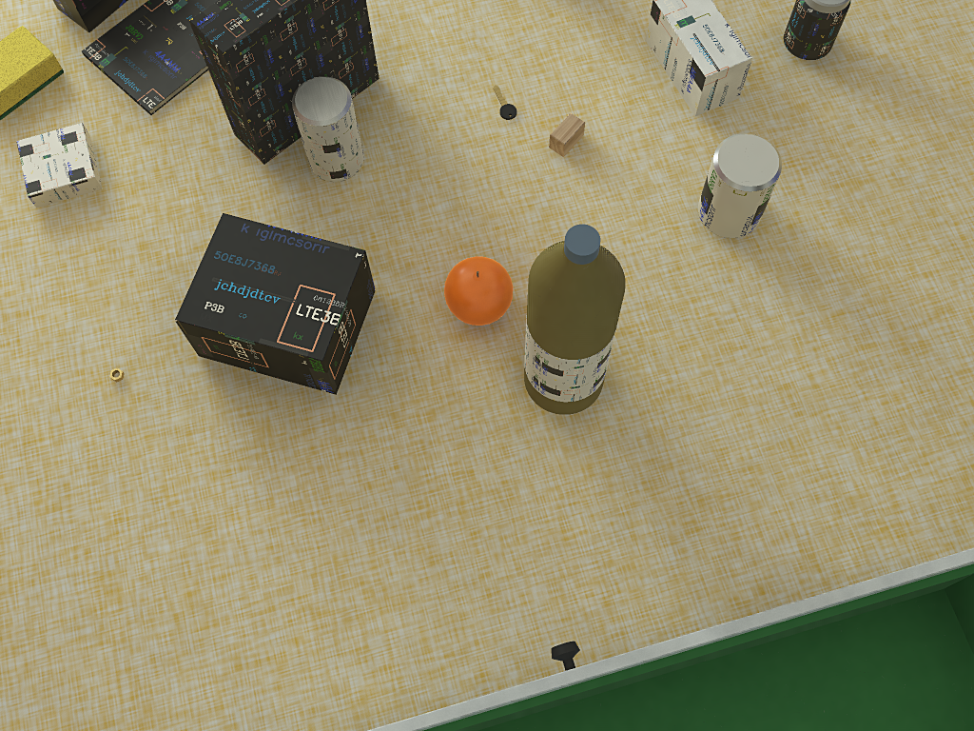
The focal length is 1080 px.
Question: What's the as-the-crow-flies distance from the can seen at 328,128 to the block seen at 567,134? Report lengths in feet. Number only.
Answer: 0.9

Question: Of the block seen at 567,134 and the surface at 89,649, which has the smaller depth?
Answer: surface at 89,649

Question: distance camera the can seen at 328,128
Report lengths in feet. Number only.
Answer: 3.9

